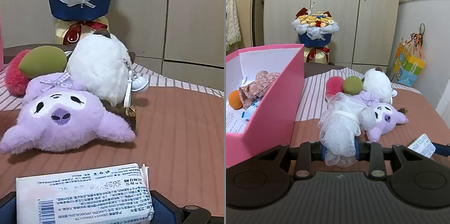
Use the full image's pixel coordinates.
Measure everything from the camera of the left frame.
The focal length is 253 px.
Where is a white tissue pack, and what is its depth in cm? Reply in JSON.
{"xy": [82, 201], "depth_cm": 12.3}
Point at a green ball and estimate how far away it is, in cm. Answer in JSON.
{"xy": [45, 63], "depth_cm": 25.8}
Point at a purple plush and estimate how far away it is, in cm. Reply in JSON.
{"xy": [62, 117], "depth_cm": 20.5}
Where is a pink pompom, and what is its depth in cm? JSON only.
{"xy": [17, 80], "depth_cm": 28.1}
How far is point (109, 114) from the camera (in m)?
0.210
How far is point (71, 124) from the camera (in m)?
0.202
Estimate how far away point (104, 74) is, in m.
0.244
